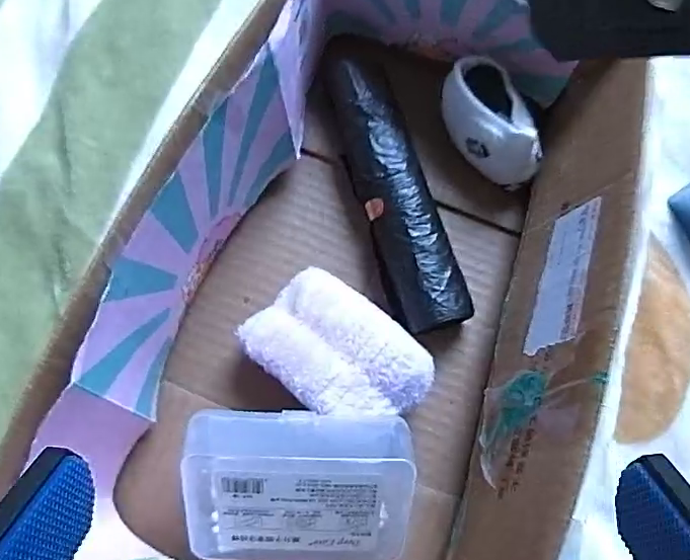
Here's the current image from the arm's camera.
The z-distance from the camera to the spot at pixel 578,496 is 0.19 m.
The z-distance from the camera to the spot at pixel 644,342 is 0.31 m.
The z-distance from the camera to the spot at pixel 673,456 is 0.29 m.
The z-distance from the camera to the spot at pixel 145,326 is 0.24 m.
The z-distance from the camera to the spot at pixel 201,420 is 0.23 m.
